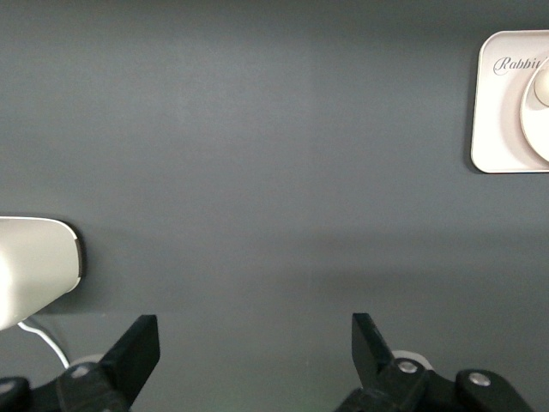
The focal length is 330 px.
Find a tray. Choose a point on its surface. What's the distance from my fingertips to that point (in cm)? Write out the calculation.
Where the fingertips would meet: at (256, 335), depth ≈ 16.4 cm
Tray: at (493, 128), depth ≈ 54.6 cm
Ahead = object depth - fingertip depth = 54.6 - 16.4 = 38.2 cm
Right of the fingertips ≈ 36.9 cm
Down from the fingertips ≈ -19.7 cm
Straight-line distance = √(ahead² + right² + down²) = √(38.2² + 36.9² + (-19.7)²) = 56.6 cm
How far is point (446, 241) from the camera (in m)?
0.581
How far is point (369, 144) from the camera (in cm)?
55.3
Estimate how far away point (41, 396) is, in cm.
10.2
